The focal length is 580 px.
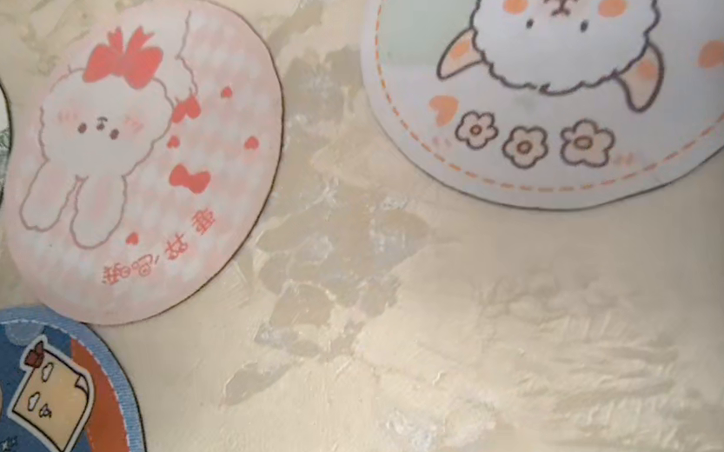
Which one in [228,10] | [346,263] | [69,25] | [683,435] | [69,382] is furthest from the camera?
[69,25]

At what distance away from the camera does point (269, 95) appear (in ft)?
0.997

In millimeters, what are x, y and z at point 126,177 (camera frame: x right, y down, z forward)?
(-129, -24, 318)

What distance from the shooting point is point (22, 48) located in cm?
38.1

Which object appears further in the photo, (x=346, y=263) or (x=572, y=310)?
(x=346, y=263)

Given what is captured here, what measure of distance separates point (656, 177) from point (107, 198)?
269 millimetres

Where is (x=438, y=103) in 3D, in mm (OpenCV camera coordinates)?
(35, -52, 273)

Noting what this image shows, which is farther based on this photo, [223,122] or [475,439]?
[223,122]

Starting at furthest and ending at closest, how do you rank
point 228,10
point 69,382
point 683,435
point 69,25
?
point 69,25 → point 228,10 → point 69,382 → point 683,435

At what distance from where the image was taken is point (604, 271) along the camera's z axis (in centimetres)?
23.2

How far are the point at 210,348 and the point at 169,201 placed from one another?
78 millimetres

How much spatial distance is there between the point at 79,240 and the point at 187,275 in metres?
0.074

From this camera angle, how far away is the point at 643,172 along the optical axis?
23.7 cm

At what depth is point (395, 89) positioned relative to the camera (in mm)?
282

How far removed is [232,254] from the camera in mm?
284

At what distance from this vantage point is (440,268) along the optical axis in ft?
0.828

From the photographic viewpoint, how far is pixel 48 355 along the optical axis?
30.1 cm

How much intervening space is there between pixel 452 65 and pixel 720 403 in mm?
168

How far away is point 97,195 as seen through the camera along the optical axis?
32.2 centimetres

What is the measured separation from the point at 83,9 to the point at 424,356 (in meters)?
0.300

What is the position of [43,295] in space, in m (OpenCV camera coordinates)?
(-0.173, 0.036, 0.312)

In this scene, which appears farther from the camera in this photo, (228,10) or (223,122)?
(228,10)

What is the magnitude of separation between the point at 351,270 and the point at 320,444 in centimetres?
7.1
